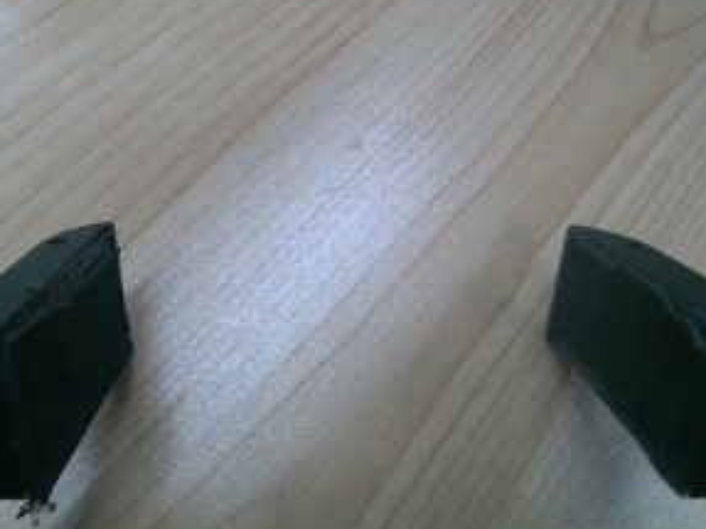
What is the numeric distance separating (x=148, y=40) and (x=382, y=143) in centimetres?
6.4

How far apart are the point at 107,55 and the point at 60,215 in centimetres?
4.5

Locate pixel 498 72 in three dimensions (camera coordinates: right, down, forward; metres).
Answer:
(0.035, -0.047, 0.134)

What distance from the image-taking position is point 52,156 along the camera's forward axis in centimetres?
11.2

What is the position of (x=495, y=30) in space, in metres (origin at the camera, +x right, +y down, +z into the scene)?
(0.036, -0.060, 0.140)

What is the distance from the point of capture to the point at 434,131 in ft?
0.410

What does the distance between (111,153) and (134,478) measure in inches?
2.70

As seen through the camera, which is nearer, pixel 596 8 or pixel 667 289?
pixel 667 289

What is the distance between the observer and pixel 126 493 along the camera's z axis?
0.288 feet

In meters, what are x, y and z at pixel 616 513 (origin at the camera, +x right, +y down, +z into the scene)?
(0.045, 0.043, 0.095)

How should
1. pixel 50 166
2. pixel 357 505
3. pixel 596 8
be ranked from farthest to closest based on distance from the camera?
pixel 596 8 → pixel 50 166 → pixel 357 505

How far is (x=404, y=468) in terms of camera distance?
0.310 feet

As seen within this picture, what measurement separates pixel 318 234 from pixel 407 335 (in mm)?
27

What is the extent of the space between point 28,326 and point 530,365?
8.6 cm

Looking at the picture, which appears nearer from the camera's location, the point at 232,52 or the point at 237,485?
the point at 237,485

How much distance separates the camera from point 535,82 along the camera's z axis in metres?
0.134

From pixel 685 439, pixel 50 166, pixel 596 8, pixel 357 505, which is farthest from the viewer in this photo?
pixel 596 8

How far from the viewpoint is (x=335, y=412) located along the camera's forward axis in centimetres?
9.7

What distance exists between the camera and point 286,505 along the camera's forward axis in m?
0.090

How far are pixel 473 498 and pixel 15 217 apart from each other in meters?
0.105

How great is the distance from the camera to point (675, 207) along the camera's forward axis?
12.3cm

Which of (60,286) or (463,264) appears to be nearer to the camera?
(60,286)

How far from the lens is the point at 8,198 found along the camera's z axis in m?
0.107
